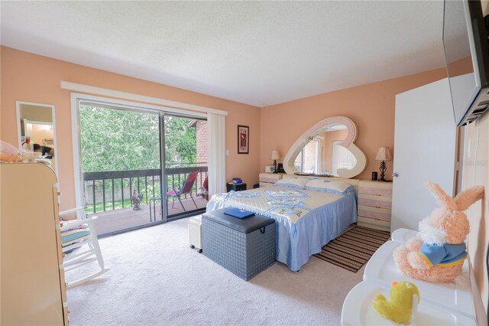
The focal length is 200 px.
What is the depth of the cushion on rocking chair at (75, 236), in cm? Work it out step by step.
Edges: (60, 240), (90, 232)
Actual size ~ 30.2 cm
Size in the image = sqrt((90 - 60)**2 + (240 - 232)**2) = 31 px
Depth = focal length * actual size / size in the image = 200 * 30.2 / 31 = 194.8 cm
